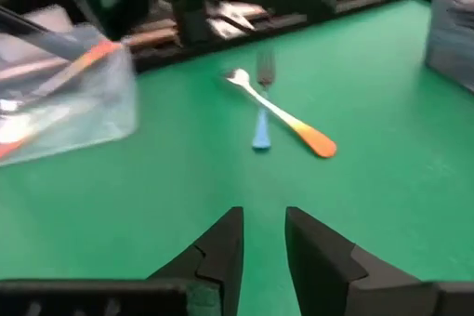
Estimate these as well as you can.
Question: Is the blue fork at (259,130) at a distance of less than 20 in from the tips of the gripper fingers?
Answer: yes

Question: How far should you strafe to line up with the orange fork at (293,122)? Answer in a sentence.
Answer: The arm's lateral step to align the jaws with the orange fork at (293,122) is 1.9 in right.

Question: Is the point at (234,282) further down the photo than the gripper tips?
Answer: Yes.

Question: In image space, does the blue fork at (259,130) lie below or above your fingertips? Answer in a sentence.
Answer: The blue fork at (259,130) appears above the fingertips in the photo.

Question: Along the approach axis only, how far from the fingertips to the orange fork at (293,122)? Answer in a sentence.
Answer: Projected onto the approach axis, the distance from the fingertips to the orange fork at (293,122) comes to 8.7 in.

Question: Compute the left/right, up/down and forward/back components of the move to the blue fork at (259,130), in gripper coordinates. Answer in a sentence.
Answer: Measured from the fingertips in the gripper's frame, the blue fork at (259,130) lies 0.5 in right, 0.8 in down and 8.7 in forward.

